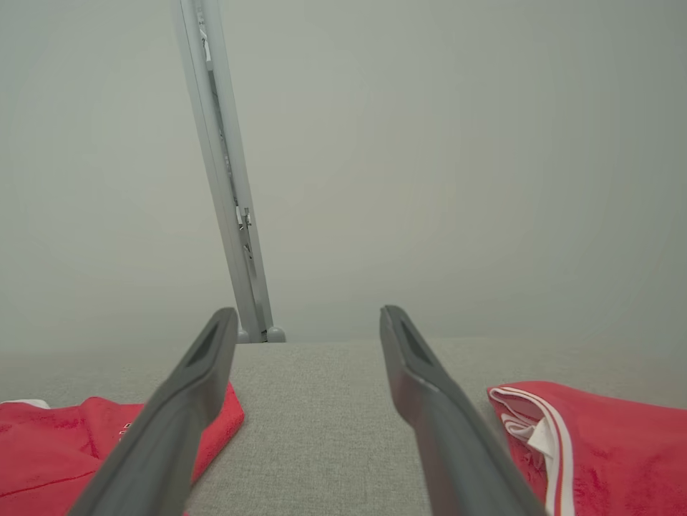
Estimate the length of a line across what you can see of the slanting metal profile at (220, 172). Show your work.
Actual size ≈ 7.4 cm
Edge pixels: (207, 175), (245, 167)
Size in pixels = √((245 - 207)² + (175 - 167)²) = 39 px
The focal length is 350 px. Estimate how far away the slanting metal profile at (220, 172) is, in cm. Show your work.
Depth = focal length × actual size / size in pixels = 350 × 7.4 / 39 = 66.4 cm
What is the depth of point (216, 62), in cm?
61.2
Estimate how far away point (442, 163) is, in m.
0.588
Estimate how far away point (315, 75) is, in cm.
58.8
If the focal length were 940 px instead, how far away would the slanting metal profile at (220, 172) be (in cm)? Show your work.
Depth = focal length × actual size / size in pixels = 940 × 7.4 / 39 = 178.4 cm
